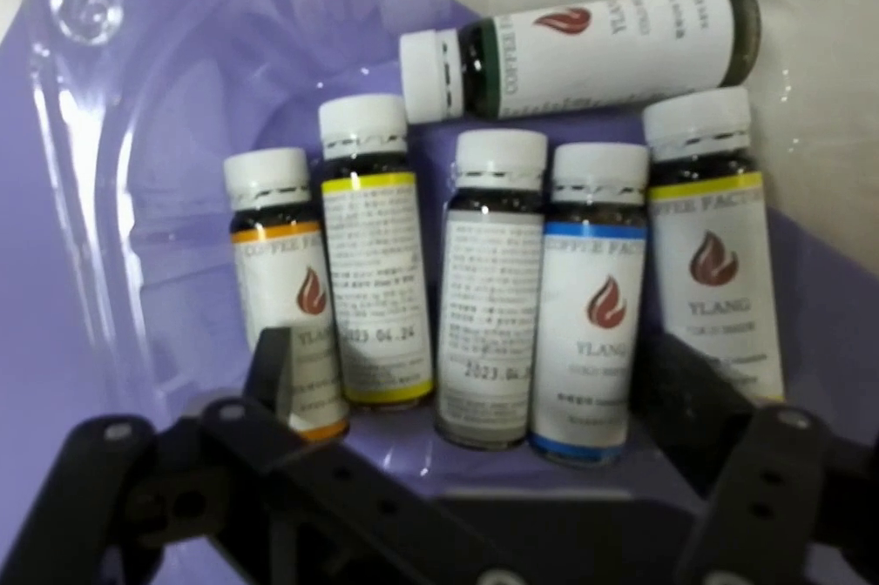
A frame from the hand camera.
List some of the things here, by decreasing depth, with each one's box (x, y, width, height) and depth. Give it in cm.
- small coffee bottle: [224, 148, 124, 292]; 16.4 cm
- small coffee bottle: [319, 95, 114, 314]; 16.1 cm
- small coffee bottle: [436, 130, 111, 319]; 15.6 cm
- small coffee bottle: [530, 143, 118, 323]; 15.1 cm
- small coffee bottle: [643, 87, 141, 313]; 14.7 cm

